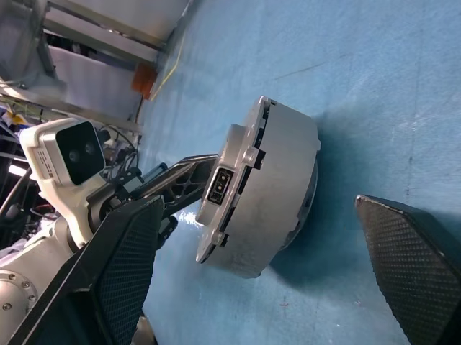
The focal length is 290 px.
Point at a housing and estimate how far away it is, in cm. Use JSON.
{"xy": [277, 195], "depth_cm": 11.5}
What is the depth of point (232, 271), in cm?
13.3
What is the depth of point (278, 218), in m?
0.117
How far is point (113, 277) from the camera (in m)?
0.064
